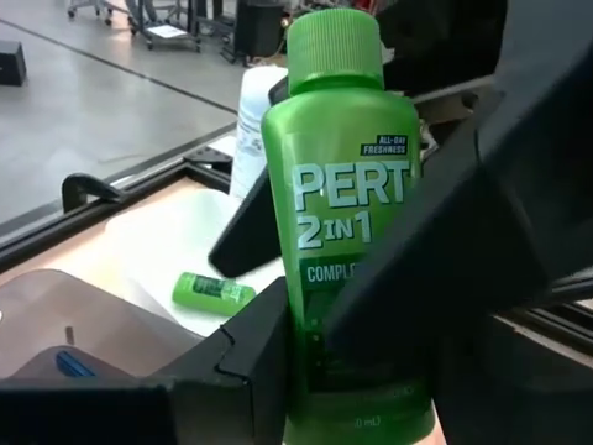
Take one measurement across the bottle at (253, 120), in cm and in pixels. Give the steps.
True span ≈ 14.7 cm
Edges: (236, 197), (266, 67)
Span in pixels = sqrt((266 - 236)^2 + (197 - 67)^2) = 133 px
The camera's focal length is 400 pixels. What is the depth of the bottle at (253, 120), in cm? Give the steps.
Depth = focal length * true span / span in pixels = 400 * 14.7 / 133 = 44.2 cm
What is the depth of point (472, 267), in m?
0.062
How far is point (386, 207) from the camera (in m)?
0.083
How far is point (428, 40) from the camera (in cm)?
12.7
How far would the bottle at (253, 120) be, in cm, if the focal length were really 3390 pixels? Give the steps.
Depth = focal length * true span / span in pixels = 3390 * 14.7 / 133 = 374.7 cm
